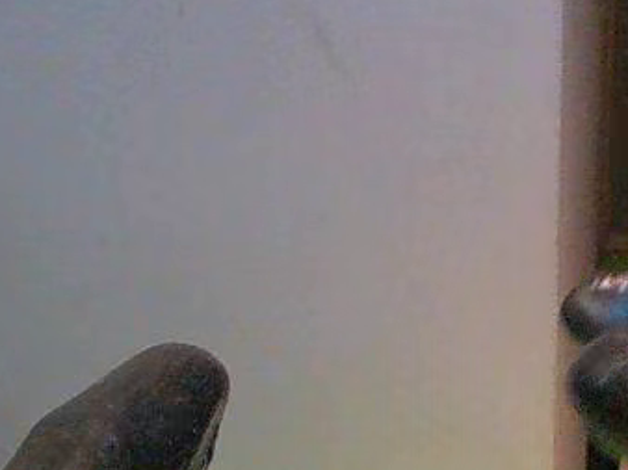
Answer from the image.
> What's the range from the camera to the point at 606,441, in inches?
Roughly 4.0 in from the viewpoint.
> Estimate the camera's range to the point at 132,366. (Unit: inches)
Roughly 3.6 in from the viewpoint.
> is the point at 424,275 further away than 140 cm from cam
no
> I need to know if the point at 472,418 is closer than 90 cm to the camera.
yes
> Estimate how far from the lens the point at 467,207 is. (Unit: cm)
Roughly 53.7 cm from the viewpoint.
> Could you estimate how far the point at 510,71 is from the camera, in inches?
I'd estimate 20.1 in.
